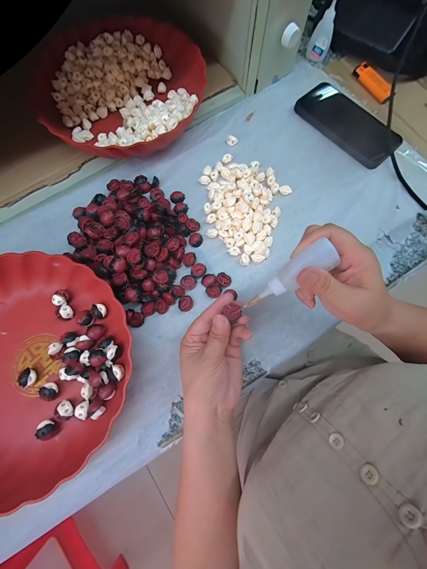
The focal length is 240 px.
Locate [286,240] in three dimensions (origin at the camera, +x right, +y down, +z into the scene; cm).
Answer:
(10.3, -6.2, 34.0)

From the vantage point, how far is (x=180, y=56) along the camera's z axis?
37.6 centimetres

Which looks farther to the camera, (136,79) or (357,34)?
(357,34)

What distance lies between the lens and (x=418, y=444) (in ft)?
0.566

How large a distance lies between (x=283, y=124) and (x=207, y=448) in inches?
18.32

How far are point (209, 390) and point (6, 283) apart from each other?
28.1 centimetres

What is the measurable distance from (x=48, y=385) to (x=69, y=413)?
0.040 metres

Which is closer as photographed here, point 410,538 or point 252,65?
point 410,538

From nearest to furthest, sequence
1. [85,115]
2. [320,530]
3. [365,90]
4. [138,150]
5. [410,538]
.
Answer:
[410,538] → [320,530] → [138,150] → [85,115] → [365,90]

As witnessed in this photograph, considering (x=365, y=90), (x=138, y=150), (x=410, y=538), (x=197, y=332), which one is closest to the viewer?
(x=410, y=538)

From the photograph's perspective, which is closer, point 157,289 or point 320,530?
point 320,530

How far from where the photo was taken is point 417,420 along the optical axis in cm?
18.4

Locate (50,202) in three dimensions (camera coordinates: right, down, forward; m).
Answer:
(-0.233, -0.117, 0.345)

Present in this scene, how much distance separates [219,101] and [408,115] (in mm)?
316

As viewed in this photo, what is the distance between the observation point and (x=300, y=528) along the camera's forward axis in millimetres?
170

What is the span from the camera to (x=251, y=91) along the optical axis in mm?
413

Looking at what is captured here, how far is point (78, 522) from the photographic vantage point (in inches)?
31.72

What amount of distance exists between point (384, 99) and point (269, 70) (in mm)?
196

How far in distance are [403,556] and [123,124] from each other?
516mm

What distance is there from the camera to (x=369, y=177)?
0.364 meters

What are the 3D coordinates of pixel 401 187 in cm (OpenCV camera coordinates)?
(27.8, -14.3, 35.7)

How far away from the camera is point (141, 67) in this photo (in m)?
0.383

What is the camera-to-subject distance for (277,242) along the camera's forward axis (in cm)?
33.8
